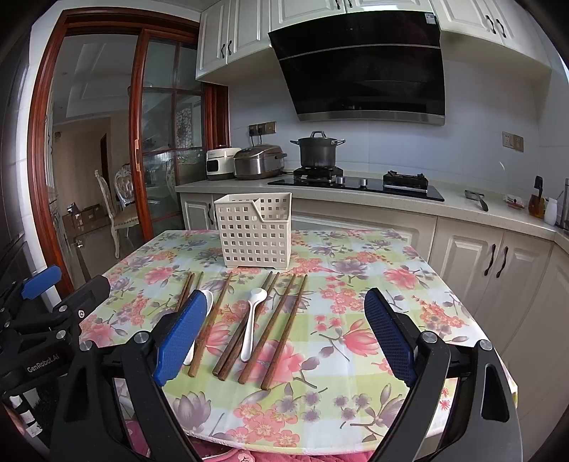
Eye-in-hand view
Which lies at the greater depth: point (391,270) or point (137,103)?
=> point (137,103)
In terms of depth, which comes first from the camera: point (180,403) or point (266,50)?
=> point (180,403)
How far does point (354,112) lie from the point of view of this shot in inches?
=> around 42.8 inches
